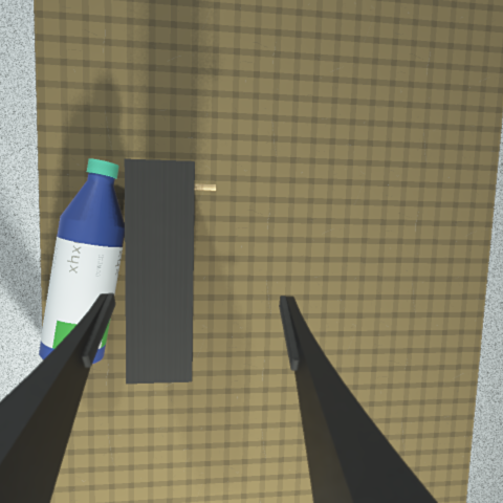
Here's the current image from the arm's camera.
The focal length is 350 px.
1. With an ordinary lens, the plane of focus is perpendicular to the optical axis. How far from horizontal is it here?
13 deg
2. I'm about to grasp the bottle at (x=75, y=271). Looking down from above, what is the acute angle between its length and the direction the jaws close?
80 deg
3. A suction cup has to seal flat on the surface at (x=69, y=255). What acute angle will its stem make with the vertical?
19 deg
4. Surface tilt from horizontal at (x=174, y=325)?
0 deg
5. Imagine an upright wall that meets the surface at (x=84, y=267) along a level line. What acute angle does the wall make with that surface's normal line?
9 deg
